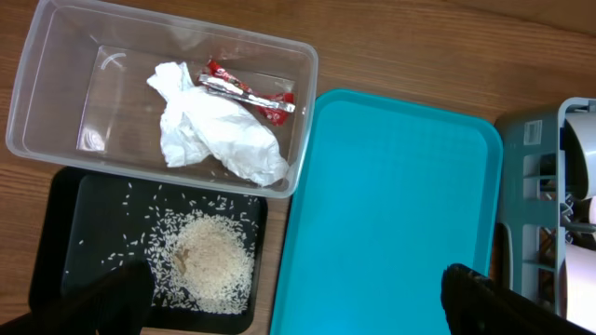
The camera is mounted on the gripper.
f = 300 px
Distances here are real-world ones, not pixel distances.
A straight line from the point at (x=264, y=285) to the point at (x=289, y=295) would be 0.039 m long.
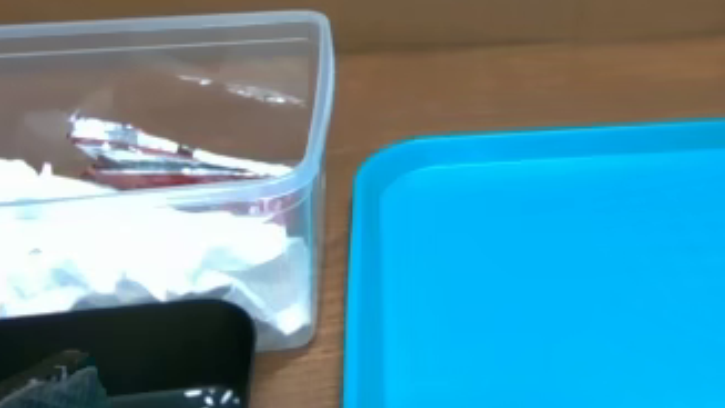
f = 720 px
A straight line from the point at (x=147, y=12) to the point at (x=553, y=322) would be 0.444 m long.
